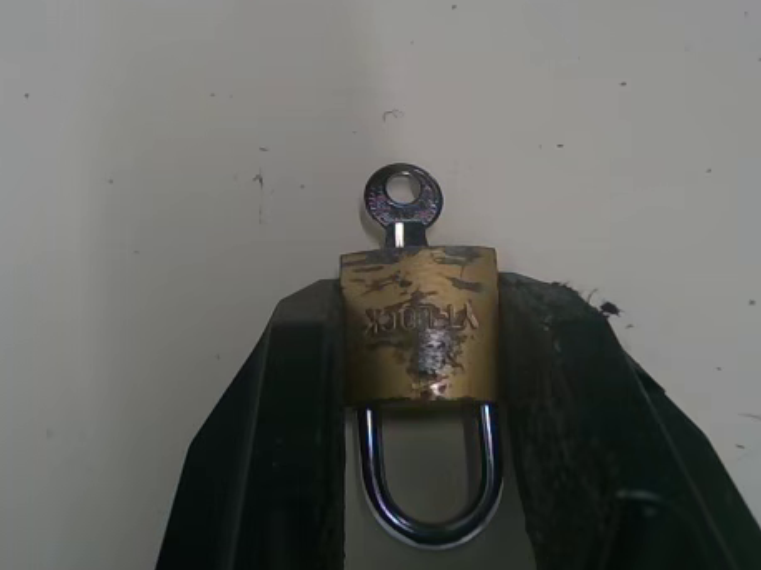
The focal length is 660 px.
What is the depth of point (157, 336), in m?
0.10
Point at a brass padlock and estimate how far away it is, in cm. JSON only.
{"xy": [419, 299], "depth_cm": 9.0}
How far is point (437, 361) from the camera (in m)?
0.09
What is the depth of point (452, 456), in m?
0.09
